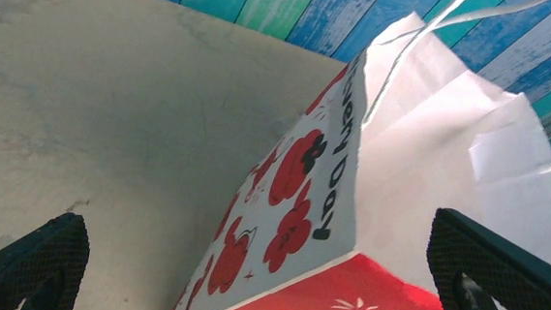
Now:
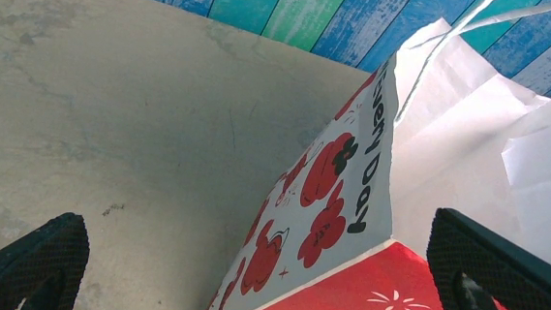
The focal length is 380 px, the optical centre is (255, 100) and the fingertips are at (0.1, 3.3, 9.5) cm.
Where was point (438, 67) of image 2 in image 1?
[409, 62]
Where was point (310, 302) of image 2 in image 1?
[273, 309]
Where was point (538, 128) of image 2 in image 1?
[505, 124]
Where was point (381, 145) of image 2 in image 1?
[348, 148]
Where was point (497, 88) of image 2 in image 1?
[466, 84]
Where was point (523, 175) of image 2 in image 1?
[489, 171]
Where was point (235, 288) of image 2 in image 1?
[203, 286]
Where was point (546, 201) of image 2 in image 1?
[510, 196]
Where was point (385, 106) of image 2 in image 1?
[354, 106]
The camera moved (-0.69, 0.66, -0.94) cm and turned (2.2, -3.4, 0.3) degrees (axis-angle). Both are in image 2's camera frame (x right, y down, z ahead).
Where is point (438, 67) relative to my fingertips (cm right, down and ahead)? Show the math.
Same point in image 1: (409, 62)
Lens distortion: small
Without the rotation = (409, 62) rotated by (-2.2, 3.4, -0.3) degrees = (435, 75)
Shift in y = 75 - 67 = 8 px, too small to triangulate
Estimated depth ~ 26.3 cm
Right of the camera = (x - centre x) * depth / focal length = (438 - 255) * 26.3 / 380 = 12.7 cm
Down from the camera = (y - centre y) * depth / focal length = (67 - 100) * 26.3 / 380 = -2.3 cm
From the fingertips = (right, down, depth) - fingertips = (12.7, -2.3, 26.3) - (0.1, 3.3, 9.5) = (12.6, -5.6, 16.8) cm
Between the fingers? no
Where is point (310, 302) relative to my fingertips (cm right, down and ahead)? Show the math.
Same point in image 1: (273, 309)
Lens distortion: small
Without the rotation = (273, 309) rotated by (-2.2, 3.4, -0.3) degrees = (298, 329)
Shift in y = 329 - 302 = 27 px
Pixels from centre = 329 - 100 = 229 px
Depth = (focal length * move down - pixels from centre * move ahead) / shift = (380 * 0.66 - 229 * (-0.94)) / 27 = (250.8 - (-215.26)) / 27 = 466.06 / 27 = 17.3 cm
Right of the camera = (x - centre x) * depth / focal length = (310 - 255) * 17.3 / 380 = 2.5 cm
Down from the camera = (y - centre y) * depth / focal length = (302 - 100) * 17.3 / 380 = 9.2 cm
From the fingertips = (right, down, depth) - fingertips = (2.5, 9.2, 17.3) - (0.1, 3.3, 9.5) = (2.4, 5.9, 7.8) cm
Between the fingers? no
